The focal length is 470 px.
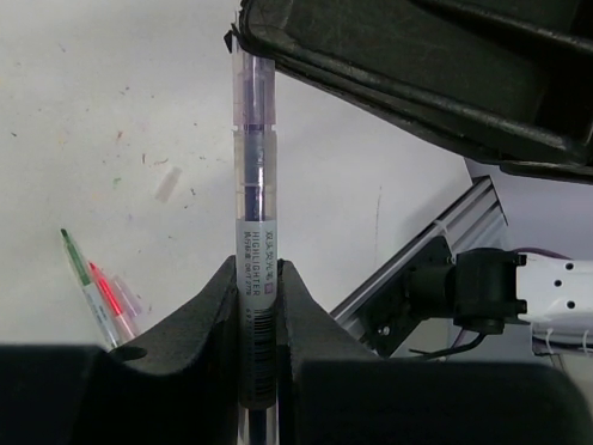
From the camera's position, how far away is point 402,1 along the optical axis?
0.103 meters

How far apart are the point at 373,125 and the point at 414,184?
0.344ft

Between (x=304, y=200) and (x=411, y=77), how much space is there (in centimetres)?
40.0

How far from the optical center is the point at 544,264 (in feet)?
1.518

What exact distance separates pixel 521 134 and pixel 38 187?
13.08 inches

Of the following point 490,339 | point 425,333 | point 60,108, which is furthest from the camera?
point 490,339

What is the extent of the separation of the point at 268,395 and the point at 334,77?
79 mm

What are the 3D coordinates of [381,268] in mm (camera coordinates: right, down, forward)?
(106, 57, 591)

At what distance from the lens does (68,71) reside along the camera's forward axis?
358 mm

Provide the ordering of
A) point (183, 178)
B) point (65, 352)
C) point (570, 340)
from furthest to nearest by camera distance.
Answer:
point (570, 340) → point (183, 178) → point (65, 352)

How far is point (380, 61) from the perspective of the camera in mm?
104

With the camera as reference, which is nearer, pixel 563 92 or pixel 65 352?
pixel 65 352

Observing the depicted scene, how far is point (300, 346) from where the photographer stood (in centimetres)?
8.2

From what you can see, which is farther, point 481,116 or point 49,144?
point 49,144

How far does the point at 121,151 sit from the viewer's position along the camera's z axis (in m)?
0.379

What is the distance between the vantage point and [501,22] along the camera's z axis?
0.103 metres

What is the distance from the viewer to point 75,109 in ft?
1.174

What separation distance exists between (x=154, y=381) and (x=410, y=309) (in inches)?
22.09

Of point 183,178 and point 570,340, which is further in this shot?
point 570,340

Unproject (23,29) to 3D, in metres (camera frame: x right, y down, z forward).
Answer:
(-0.205, -0.145, 0.339)

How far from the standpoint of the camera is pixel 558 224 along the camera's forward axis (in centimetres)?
73.8

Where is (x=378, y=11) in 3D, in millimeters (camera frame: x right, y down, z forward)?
(18, -47, 103)

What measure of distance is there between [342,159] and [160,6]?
255mm
